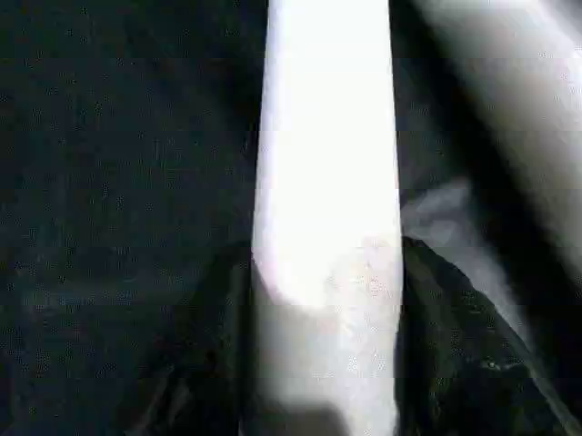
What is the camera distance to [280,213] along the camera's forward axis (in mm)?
92

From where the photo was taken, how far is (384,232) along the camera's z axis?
0.293 feet

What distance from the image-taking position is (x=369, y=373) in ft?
0.258

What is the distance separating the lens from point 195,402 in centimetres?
6.4

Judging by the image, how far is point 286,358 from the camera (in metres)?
0.080

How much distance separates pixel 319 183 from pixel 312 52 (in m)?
0.042

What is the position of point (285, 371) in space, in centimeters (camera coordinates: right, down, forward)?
(-0.1, 3.3, 8.0)

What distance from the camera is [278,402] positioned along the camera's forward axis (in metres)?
0.079

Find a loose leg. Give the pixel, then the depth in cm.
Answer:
(327,181), 9.3 cm

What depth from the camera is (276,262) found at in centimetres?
8.6

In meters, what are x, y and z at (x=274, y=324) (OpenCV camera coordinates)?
(-0.003, 0.024, 0.083)

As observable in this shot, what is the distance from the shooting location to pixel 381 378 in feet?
0.259

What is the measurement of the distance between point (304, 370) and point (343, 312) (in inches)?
0.60

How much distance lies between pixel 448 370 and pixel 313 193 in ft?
0.161
